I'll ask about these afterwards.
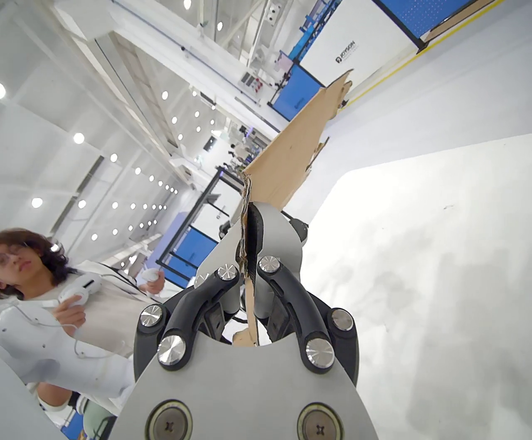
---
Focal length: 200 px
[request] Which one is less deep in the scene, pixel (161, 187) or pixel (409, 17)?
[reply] Pixel (409, 17)
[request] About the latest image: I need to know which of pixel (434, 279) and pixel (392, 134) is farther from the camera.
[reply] Pixel (392, 134)
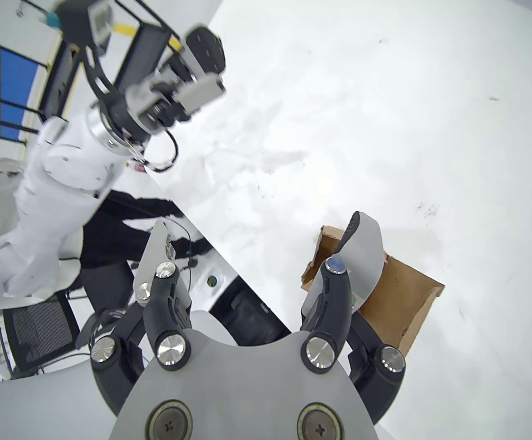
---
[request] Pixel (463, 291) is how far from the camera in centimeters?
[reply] Approximately 23 centimeters
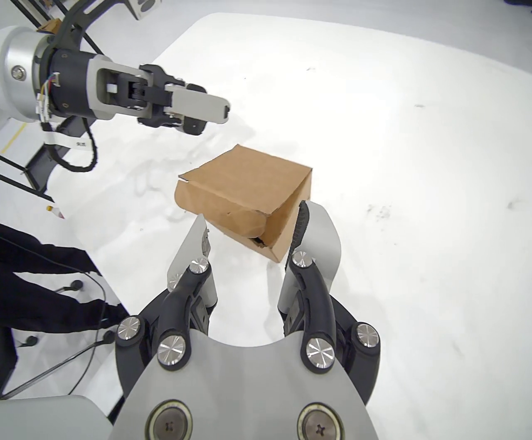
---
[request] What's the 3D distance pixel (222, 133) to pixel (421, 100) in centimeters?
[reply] Approximately 29 centimeters
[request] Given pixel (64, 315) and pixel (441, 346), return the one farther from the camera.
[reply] Pixel (64, 315)
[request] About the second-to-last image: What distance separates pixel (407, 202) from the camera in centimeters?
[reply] Approximately 27 centimeters
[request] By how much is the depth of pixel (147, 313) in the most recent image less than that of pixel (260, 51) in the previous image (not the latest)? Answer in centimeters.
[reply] 30 centimeters
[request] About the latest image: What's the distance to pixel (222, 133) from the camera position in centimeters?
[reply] Approximately 32 centimeters
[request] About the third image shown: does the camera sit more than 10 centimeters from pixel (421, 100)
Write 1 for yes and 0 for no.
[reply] 1
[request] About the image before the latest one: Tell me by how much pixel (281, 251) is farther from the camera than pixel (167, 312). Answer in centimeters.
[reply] Approximately 29 centimeters
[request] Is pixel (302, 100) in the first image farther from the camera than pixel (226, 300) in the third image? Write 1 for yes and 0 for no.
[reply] 1
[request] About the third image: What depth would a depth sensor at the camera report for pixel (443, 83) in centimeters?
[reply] Approximately 25 centimeters
